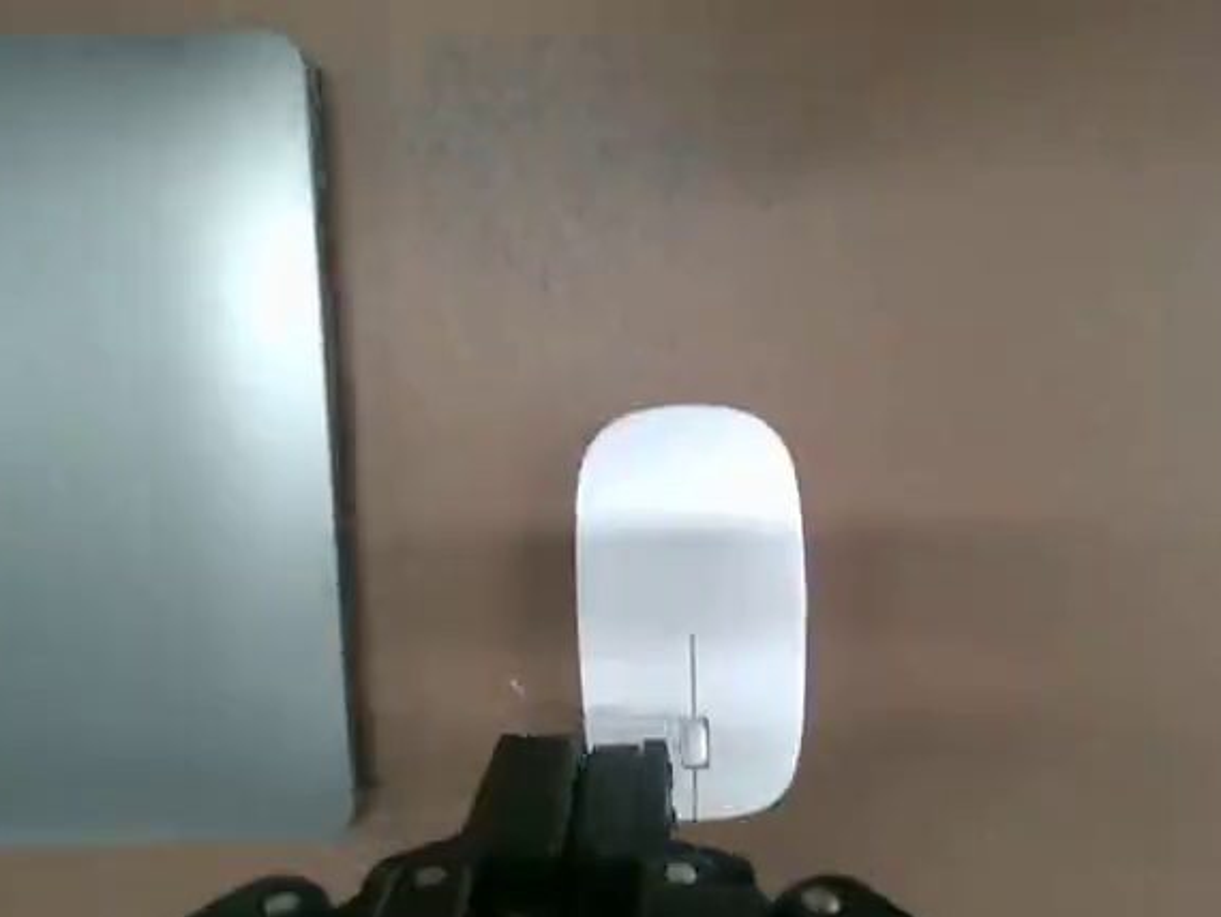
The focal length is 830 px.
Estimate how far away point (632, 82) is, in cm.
21.3
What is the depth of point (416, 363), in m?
0.221
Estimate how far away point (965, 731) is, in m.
0.231
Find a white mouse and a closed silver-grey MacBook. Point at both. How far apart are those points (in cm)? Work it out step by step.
White mouse: at (692, 562), depth ≈ 21.3 cm
Closed silver-grey MacBook: at (140, 429), depth ≈ 21.6 cm
Gap in the image plane ≈ 14.9 cm
Depth gap = 21.6 - 21.3 = 0.3 cm
Straight-line distance = √(gap in the image plane² + depth gap²) = √(14.9² + 0.3²) = 14.9 cm
